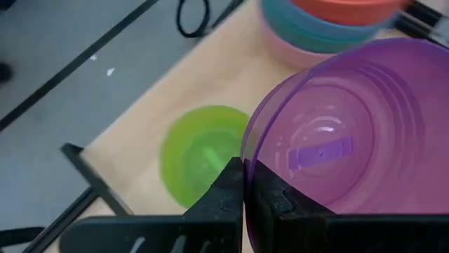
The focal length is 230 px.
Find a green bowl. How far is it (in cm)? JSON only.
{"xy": [202, 152], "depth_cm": 28.7}
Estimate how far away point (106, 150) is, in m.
0.292
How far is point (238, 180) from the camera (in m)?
0.077
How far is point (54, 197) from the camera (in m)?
1.221
